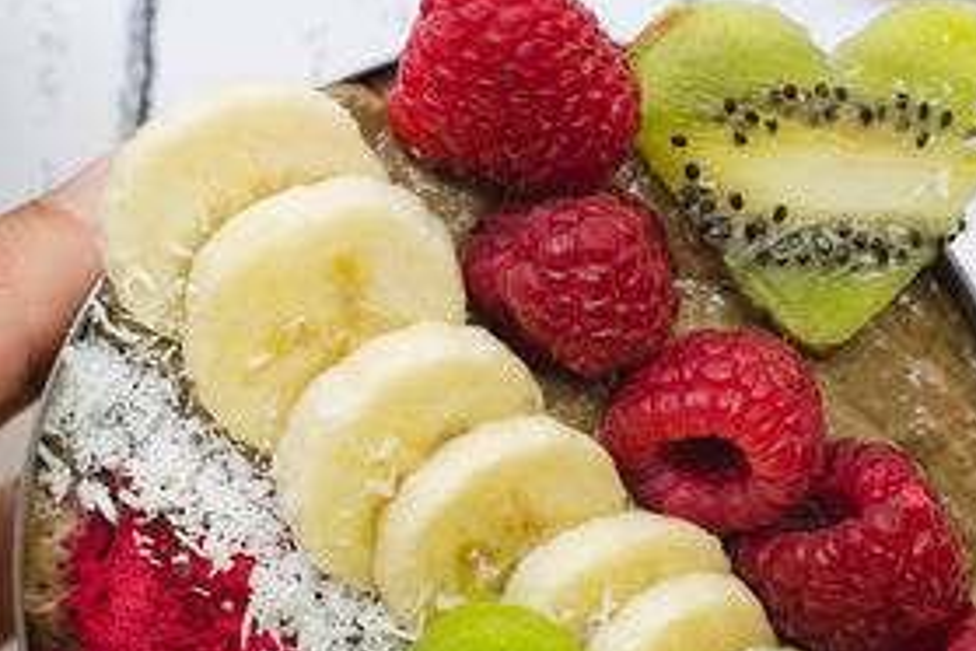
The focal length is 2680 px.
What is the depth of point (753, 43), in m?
0.303
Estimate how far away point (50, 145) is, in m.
0.351
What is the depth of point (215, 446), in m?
0.296
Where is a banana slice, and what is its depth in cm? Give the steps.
Pixel: (309, 292)
Edges: (190, 376), (428, 211)
Span in the image = √((428 - 190)² + (376 - 211)²) = 290 px
Real span ≈ 3.1 cm
Depth = focal length · real span / span in the image = 2680 · 3.1 / 290 = 28.6 cm
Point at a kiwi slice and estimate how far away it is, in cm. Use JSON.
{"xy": [827, 148], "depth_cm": 30.4}
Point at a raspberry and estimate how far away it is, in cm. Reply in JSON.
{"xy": [512, 75], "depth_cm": 28.5}
